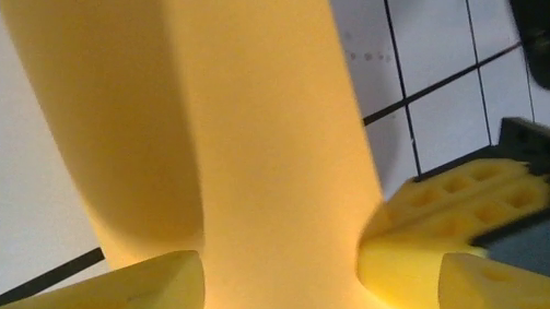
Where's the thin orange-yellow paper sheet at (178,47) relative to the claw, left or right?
left
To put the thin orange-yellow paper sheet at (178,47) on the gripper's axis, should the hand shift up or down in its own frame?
up
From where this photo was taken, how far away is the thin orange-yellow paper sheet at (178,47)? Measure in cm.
approx. 10.4 cm
